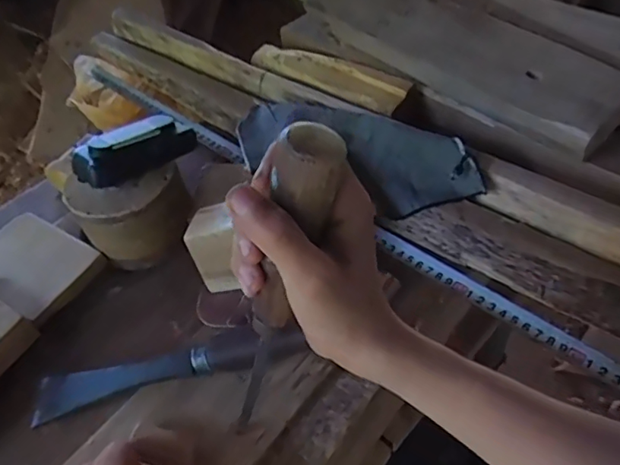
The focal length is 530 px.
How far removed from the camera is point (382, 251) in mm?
466

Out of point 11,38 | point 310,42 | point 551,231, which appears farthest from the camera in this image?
point 11,38

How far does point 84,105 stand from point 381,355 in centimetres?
62.1

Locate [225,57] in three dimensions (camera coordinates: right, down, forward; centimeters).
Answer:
(-10.2, -21.1, 63.8)

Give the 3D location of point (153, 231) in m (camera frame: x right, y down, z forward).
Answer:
(-0.140, -0.001, 0.473)

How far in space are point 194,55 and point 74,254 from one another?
30.6cm

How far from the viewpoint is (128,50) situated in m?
0.719

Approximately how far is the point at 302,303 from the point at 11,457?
302 millimetres

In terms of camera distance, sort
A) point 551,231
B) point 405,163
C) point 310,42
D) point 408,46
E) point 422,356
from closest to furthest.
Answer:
1. point 422,356
2. point 551,231
3. point 405,163
4. point 408,46
5. point 310,42

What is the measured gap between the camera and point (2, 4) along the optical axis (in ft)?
6.980

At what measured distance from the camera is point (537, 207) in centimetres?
44.5

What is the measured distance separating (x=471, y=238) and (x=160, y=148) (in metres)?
0.284

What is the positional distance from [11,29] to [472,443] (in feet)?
8.002

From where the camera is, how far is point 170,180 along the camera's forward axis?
472mm

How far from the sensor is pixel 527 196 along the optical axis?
45.0 centimetres

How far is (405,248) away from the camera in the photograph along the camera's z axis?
47.5cm

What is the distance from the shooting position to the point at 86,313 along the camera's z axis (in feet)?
1.547

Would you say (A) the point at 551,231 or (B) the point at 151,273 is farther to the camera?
(B) the point at 151,273

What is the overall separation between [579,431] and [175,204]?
1.167 ft

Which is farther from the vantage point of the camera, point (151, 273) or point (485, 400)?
point (151, 273)

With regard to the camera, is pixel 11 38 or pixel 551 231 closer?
pixel 551 231

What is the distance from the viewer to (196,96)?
2.095 feet

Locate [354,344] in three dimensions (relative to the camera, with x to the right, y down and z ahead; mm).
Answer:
(21, 52, 244)
